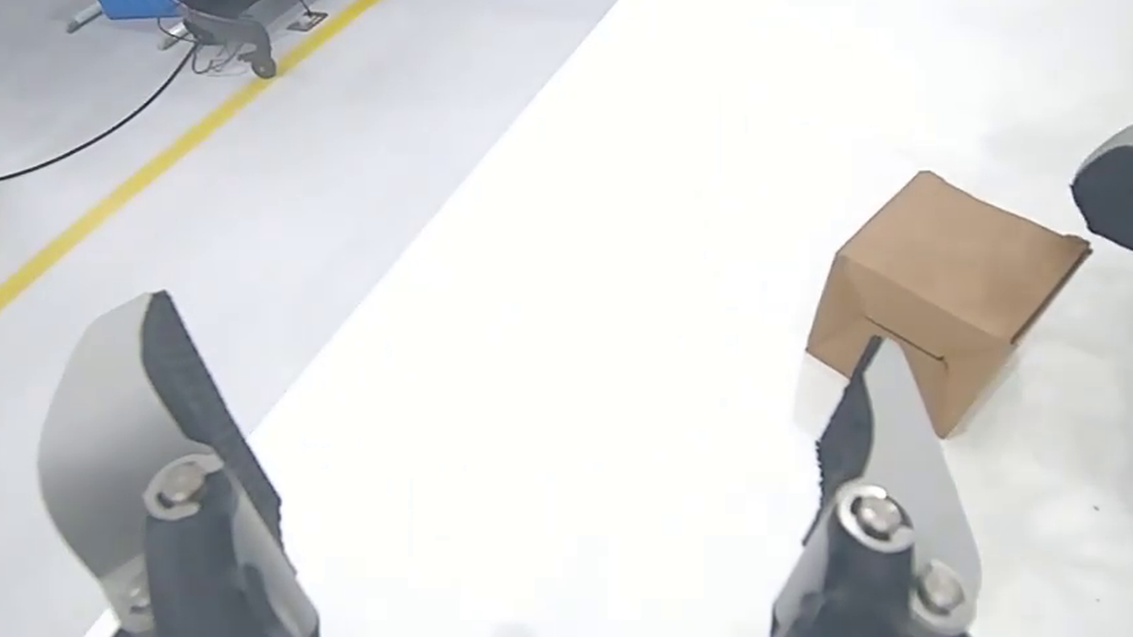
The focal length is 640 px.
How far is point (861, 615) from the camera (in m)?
0.072
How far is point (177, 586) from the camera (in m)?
0.071
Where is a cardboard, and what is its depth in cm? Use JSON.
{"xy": [950, 275], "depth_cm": 28.3}
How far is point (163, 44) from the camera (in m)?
2.289
